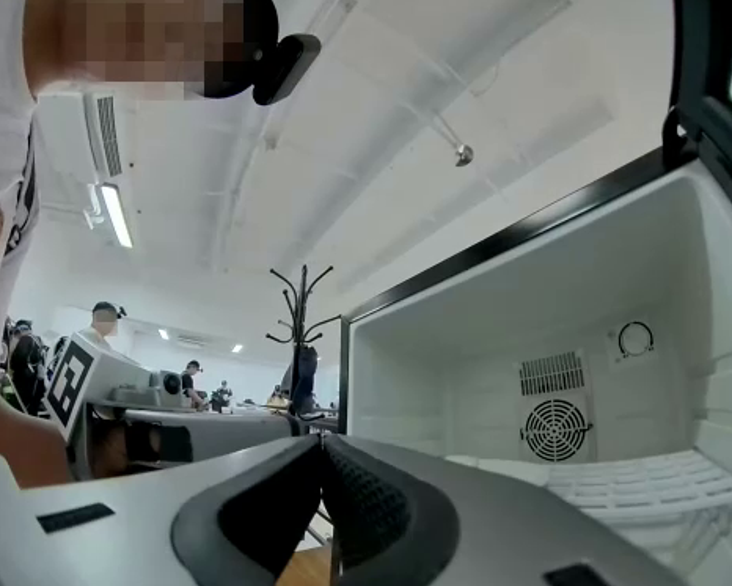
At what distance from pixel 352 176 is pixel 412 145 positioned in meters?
0.946

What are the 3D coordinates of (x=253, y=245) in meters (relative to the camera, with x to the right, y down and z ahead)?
(-2.181, -0.977, 4.338)

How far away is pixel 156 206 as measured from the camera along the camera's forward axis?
2.933m

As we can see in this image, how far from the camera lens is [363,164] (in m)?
3.203

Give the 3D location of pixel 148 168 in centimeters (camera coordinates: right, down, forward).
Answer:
(-297.4, -190.5, 236.9)

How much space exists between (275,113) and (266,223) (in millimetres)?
2005

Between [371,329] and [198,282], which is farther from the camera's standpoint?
[198,282]

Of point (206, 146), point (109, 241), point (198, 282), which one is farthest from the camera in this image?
point (198, 282)

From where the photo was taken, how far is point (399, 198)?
12.323 feet

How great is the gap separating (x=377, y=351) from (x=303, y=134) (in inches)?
126.17

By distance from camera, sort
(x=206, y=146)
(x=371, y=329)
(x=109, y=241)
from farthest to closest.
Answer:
(x=109, y=241), (x=206, y=146), (x=371, y=329)

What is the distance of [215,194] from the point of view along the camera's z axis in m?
3.063

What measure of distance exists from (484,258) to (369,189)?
3.626 m

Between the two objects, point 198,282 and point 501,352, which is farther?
point 198,282

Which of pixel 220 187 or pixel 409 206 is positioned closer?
pixel 220 187

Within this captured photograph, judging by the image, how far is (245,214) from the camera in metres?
3.619

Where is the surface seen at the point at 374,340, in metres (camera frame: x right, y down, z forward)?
(0.013, 0.068, 0.341)

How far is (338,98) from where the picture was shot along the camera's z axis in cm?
232.7

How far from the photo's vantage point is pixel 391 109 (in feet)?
8.293

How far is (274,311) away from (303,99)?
15.074 ft

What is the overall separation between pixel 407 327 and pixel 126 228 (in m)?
4.298

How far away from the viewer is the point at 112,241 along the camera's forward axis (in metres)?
2.974

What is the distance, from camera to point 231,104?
2.074m
